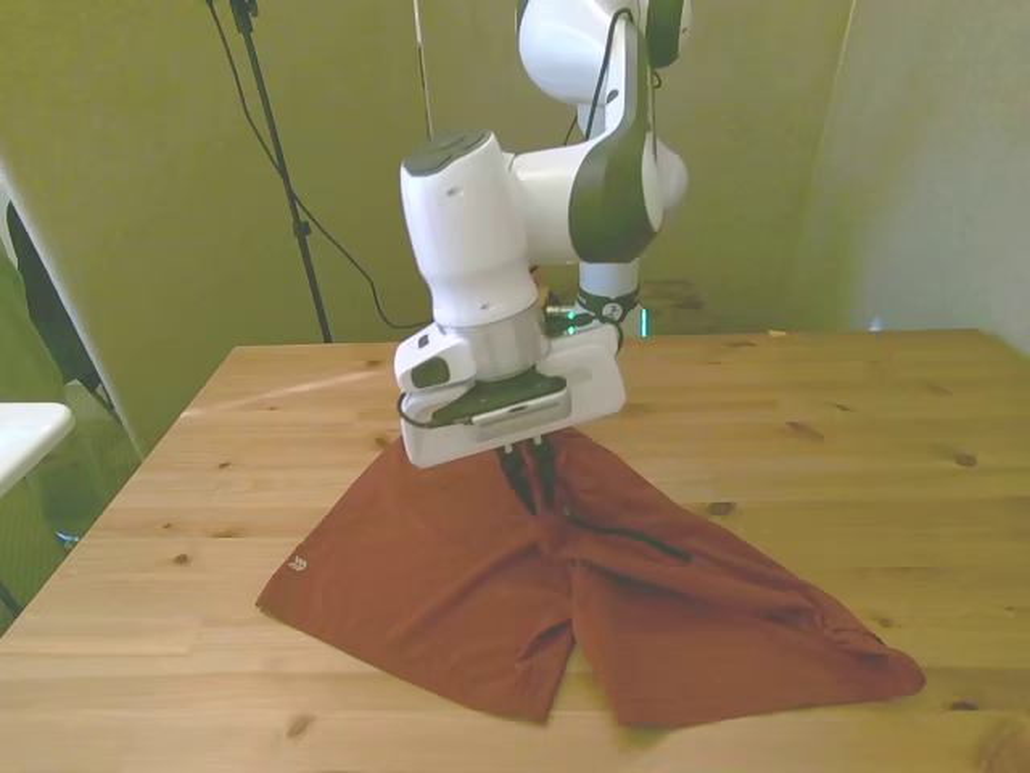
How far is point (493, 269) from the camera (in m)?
0.467
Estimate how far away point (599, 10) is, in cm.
58.9
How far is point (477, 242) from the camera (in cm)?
45.4
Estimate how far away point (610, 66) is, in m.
0.559
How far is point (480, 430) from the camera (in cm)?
55.1
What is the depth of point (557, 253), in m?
0.522
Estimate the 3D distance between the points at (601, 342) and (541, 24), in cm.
32.0
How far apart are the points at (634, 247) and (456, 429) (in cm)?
21.3
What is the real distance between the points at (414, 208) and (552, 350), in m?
0.163
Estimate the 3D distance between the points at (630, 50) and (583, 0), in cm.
8.5
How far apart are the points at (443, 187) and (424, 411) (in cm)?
18.7
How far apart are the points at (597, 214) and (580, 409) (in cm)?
17.1
